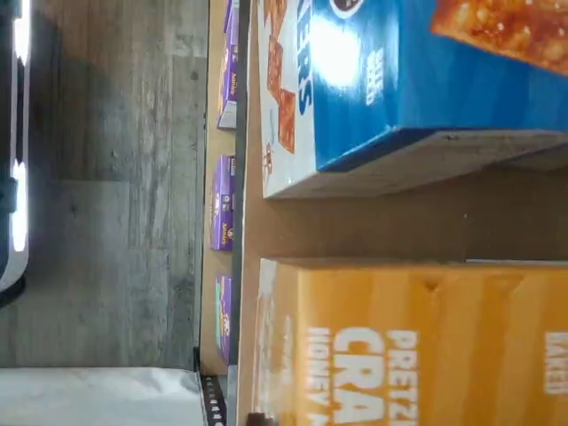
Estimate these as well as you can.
Query: Looking at this photo, what's the depth of the spot at (85,35)?
Result: 103.0cm.
Query: How far does the camera sit from the spot at (158,295)?
Result: 103.0cm.
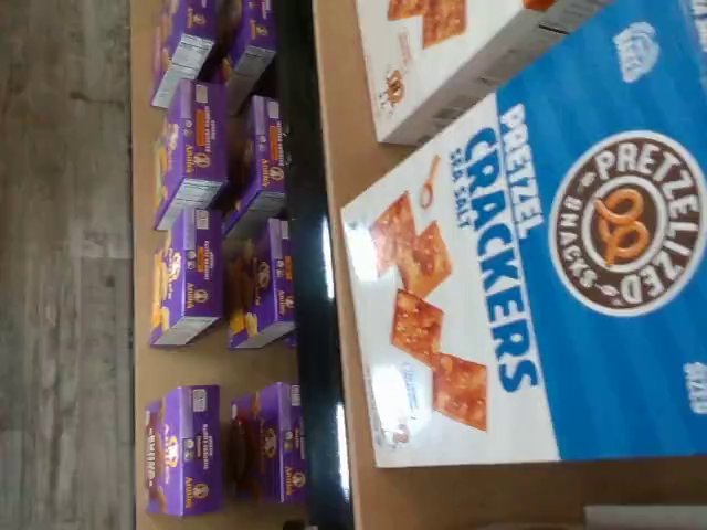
Query: Looking at this photo, what's the depth of the spot at (518,475)?
Result: 38.2cm.
Query: How far does the camera sit from the spot at (518,112)?
Result: 24.9cm.
